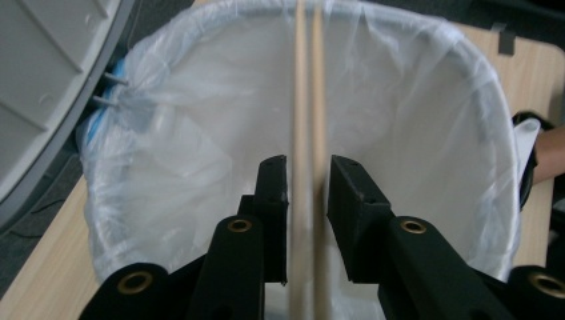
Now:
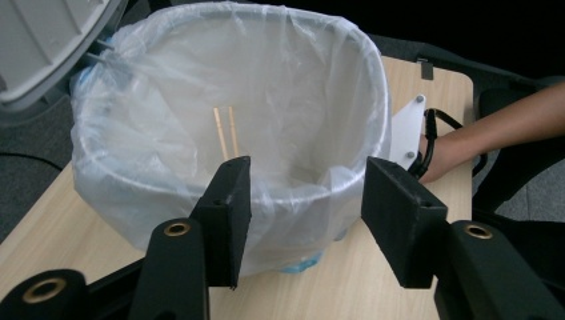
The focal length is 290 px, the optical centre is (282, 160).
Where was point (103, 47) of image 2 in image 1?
[113, 82]
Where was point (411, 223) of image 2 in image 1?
on the gripper
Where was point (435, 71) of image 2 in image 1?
[516, 44]
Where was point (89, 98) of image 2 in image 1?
[102, 158]
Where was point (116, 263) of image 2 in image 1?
hidden
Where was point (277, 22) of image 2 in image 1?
[346, 23]
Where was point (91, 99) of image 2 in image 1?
[104, 159]
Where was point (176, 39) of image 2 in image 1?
[207, 46]
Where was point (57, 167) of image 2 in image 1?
hidden
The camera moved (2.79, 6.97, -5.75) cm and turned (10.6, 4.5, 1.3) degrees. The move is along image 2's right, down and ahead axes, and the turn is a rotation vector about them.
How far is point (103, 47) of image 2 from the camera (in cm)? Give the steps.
In image 1: (113, 82)
Lens distortion: small
Corrected for the turn = (113, 82) rotated by (-10.6, -4.5, -1.3) degrees = (86, 139)
Shift in y = 139 - 47 = 92 px
Pixels from centre = 139 - 160 = -21 px
Depth = (focal length * move down - pixels from centre * move ahead) / shift = (290 * 6.97 - (-21) * (-5.75)) / 92 = (2021.3 - 120.75) / 92 = 1900.55 / 92 = 20.7 cm
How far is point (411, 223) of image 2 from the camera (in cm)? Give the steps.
In image 1: it moves with the camera, so can't triangulate
Estimated depth: about 7.4 cm
